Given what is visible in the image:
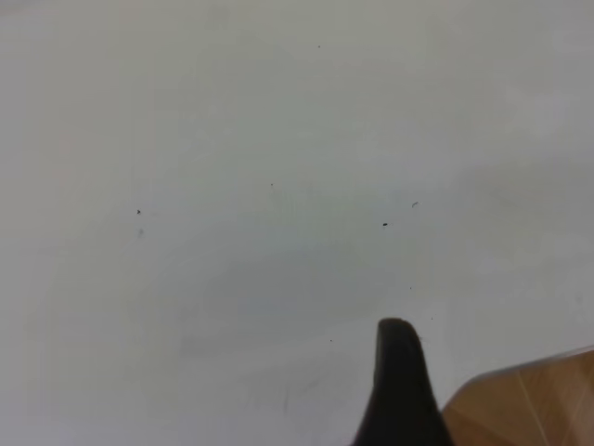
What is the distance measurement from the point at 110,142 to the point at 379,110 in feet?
0.814

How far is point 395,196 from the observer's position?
48.1 centimetres

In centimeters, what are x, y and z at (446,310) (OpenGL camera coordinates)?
(10.9, -6.2, -43.5)

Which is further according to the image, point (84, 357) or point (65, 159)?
point (65, 159)

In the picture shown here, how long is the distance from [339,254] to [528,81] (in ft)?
0.794

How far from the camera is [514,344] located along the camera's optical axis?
42.0 centimetres

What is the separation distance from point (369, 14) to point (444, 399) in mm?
377

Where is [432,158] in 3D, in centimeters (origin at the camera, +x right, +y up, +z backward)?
(11.2, 6.2, -49.4)

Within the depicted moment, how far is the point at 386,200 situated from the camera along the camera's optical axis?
48.0 cm

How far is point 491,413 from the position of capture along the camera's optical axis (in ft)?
1.305

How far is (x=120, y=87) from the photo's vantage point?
1.817ft

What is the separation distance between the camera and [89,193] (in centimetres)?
50.4

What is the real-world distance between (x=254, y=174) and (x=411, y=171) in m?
0.137

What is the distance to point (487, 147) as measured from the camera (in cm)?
49.4

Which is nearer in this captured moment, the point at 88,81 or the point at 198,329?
the point at 198,329

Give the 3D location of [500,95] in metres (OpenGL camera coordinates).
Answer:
(0.178, 0.122, -0.518)

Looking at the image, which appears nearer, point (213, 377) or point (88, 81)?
point (213, 377)

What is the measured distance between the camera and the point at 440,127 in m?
0.507

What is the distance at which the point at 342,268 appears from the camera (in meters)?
0.456

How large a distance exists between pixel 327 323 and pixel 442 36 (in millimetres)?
308

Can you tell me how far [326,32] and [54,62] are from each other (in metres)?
0.273
